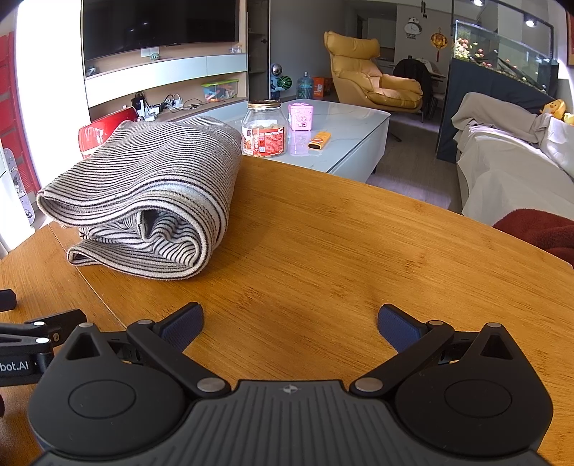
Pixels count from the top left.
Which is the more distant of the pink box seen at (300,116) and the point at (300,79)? The point at (300,79).
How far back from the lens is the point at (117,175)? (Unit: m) 0.168 m.
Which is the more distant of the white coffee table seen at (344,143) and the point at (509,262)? The white coffee table seen at (344,143).
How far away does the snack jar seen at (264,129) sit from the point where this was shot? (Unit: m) 0.609 m.
